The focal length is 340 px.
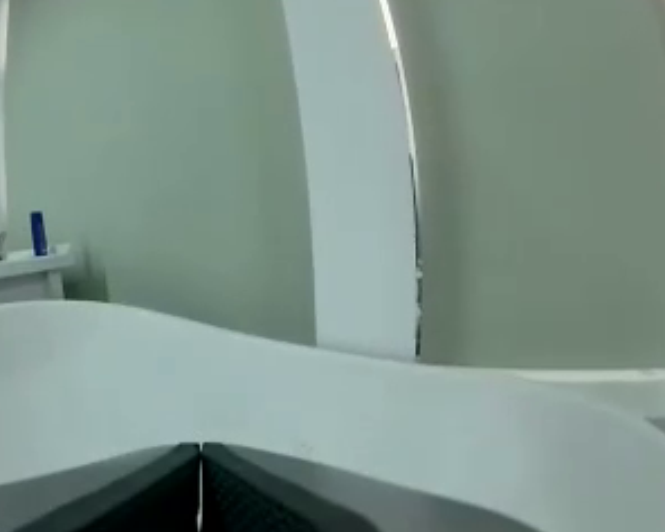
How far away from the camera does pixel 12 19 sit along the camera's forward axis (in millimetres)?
1035

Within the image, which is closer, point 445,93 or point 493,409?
point 493,409

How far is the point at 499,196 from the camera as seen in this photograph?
0.796 metres

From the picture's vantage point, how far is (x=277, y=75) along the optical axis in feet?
2.756

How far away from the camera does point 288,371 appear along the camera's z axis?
0.695m

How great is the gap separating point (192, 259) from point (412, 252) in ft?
2.038

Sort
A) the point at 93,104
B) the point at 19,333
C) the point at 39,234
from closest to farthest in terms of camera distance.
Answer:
the point at 19,333 < the point at 39,234 < the point at 93,104

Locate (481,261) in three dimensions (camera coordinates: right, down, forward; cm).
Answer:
(34.7, -1.2, 82.0)

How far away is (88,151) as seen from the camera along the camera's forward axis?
39.31 inches

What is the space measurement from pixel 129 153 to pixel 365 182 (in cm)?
79.9

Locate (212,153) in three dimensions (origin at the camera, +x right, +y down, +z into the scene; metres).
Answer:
(-0.324, -0.327, 0.901)

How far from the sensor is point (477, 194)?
804mm

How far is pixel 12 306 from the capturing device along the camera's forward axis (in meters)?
0.580

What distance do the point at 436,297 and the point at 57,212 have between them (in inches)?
55.25

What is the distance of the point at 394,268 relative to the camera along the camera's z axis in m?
0.706

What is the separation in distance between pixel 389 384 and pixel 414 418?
8.1cm

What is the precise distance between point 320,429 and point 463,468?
294 millimetres

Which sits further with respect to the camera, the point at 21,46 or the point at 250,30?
the point at 21,46

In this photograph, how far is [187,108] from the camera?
2.952 ft

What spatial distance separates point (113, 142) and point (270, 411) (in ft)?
3.339

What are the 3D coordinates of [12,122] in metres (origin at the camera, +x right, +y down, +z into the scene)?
(-1.491, -0.768, 1.092)

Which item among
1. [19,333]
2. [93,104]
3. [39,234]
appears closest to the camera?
[19,333]
